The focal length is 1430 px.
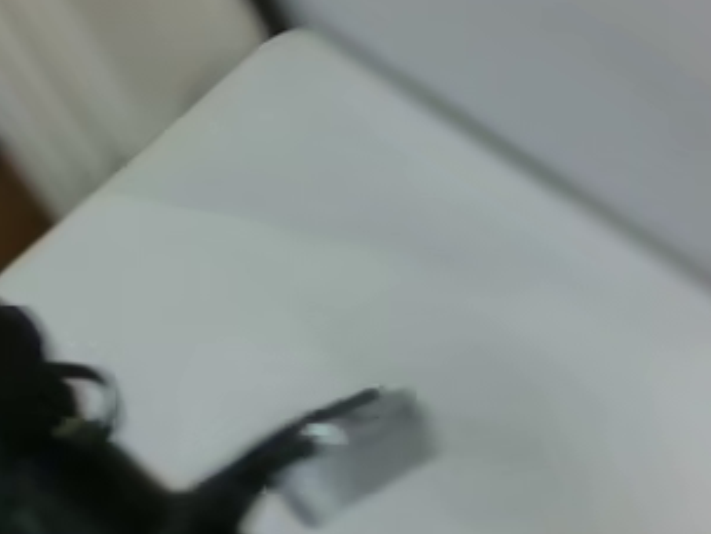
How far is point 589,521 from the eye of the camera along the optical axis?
0.643 metres

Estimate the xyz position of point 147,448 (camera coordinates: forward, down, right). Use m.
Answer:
(0.761, 0.097, -0.112)

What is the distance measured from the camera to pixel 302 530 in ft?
2.276

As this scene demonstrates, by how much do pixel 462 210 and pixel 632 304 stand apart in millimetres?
118

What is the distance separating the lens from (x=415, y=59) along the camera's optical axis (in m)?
0.831

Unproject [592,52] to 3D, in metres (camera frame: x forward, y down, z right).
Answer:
(0.650, -0.093, 0.103)

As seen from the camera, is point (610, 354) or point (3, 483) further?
point (610, 354)

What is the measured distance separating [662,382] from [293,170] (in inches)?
10.76

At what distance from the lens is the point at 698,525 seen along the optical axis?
0.625 m

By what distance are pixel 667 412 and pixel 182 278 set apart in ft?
0.982

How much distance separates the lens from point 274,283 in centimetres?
80.1

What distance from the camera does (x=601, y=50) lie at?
0.640 m

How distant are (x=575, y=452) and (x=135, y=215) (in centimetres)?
33.7

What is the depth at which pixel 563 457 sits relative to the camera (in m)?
0.669

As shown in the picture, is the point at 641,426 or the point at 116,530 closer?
the point at 116,530

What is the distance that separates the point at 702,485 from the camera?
636 mm

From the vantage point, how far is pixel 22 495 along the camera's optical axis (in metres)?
0.414

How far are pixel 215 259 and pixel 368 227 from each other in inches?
3.69

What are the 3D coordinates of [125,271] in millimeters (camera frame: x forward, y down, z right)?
(850, 2, -137)

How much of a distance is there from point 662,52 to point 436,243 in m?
0.206
